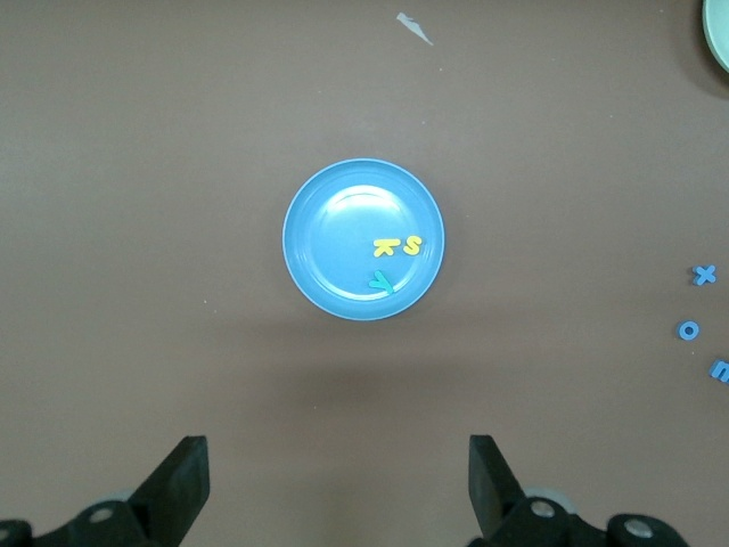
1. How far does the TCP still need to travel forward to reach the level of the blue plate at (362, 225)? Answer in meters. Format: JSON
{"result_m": 0.40}
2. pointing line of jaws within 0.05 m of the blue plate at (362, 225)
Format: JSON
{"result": false}
